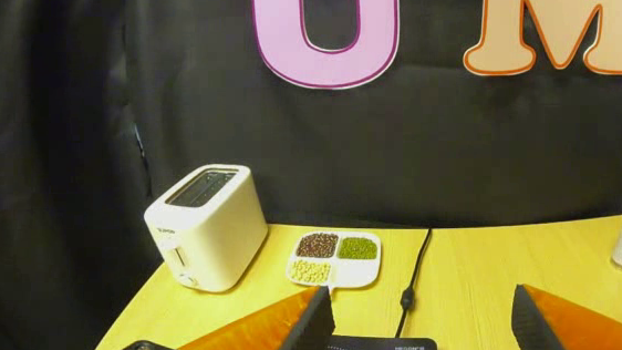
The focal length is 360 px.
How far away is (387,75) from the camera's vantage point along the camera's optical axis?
514 millimetres

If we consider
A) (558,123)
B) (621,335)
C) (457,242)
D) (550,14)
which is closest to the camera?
(621,335)

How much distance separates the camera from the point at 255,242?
0.634 metres

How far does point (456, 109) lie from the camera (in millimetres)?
503

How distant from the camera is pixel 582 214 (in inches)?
20.67

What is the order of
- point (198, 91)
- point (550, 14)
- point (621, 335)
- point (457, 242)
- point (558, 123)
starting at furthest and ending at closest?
point (198, 91), point (457, 242), point (558, 123), point (550, 14), point (621, 335)

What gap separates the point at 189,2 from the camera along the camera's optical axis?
22.69 inches

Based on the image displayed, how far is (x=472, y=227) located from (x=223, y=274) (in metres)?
0.454

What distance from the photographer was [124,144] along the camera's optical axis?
707 mm

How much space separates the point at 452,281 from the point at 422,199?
188 mm

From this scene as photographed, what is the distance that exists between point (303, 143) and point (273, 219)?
0.726 feet

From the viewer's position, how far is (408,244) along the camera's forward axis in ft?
1.961

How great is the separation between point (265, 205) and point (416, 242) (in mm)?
323

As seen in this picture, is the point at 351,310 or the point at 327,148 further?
the point at 327,148

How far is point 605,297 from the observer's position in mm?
353

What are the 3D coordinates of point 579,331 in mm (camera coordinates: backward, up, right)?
(-84, -66, 84)

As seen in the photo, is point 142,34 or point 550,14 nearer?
point 550,14

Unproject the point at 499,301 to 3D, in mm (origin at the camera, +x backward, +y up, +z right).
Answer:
(-426, -217, 253)

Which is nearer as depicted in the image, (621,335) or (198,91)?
(621,335)

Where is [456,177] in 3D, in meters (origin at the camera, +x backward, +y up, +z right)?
(-0.570, -0.008, 0.248)

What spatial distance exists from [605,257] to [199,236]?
64.5cm

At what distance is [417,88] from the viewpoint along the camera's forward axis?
0.507 metres

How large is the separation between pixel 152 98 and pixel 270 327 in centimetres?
68.0
